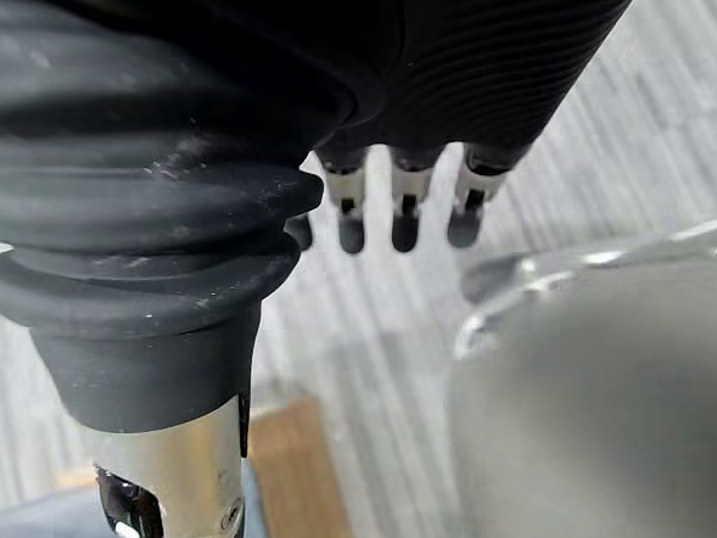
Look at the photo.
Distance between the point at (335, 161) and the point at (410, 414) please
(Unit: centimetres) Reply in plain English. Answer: I get 56.0 cm.
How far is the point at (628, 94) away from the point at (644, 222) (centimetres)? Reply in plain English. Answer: 17.5 cm or so.
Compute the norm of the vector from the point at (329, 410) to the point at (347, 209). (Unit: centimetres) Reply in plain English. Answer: Just about 56.6 cm.
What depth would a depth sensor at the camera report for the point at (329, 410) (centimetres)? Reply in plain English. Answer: 64.2 cm, roughly.
